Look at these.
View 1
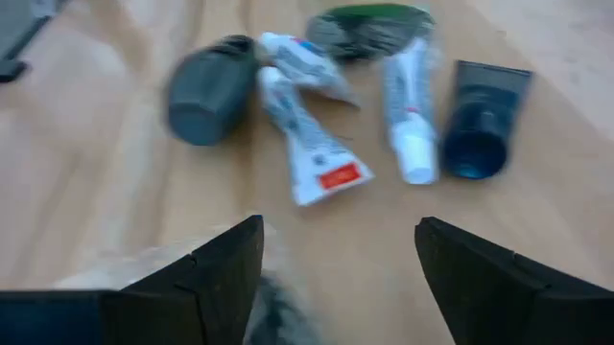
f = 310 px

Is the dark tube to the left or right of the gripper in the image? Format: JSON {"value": "right"}
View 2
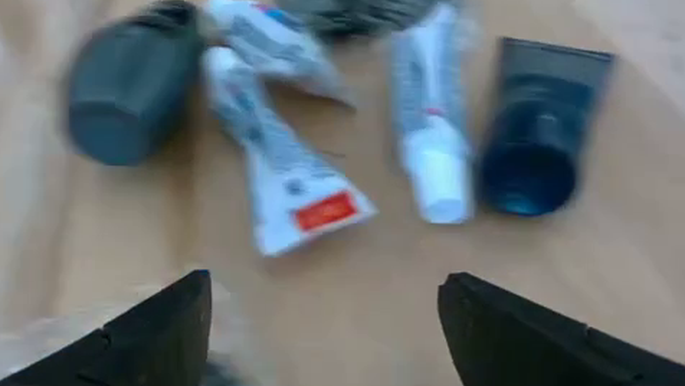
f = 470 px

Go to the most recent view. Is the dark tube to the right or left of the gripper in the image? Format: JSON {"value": "right"}
